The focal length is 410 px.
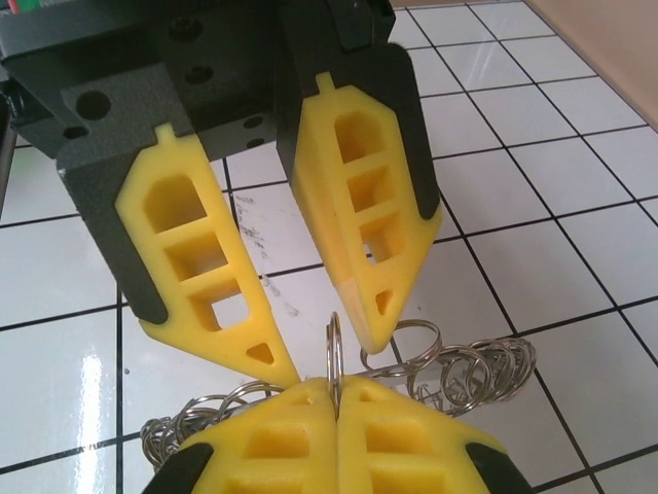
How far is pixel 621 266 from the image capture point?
368 millimetres

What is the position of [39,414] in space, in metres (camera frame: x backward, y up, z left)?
(-0.269, -0.109, 0.194)

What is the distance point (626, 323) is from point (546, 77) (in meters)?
0.35

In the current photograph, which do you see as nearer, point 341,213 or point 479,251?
point 341,213

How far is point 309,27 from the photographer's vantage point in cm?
8.6

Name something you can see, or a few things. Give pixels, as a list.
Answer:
- keyring [331,345]

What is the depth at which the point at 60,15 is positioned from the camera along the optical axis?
3.06 inches

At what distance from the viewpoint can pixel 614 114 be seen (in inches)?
19.39

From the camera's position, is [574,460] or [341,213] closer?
[341,213]

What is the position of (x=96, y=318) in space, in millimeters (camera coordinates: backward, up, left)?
(-308, -51, 178)

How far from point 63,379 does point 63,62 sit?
0.28m

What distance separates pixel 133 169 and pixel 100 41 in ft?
0.08

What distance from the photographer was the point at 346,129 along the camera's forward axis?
0.10 meters

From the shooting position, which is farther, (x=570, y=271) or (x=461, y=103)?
(x=461, y=103)

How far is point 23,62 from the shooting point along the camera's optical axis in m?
0.08

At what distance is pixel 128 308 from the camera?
0.32m

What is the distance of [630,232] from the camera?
392 millimetres

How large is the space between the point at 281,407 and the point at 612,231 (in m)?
0.43
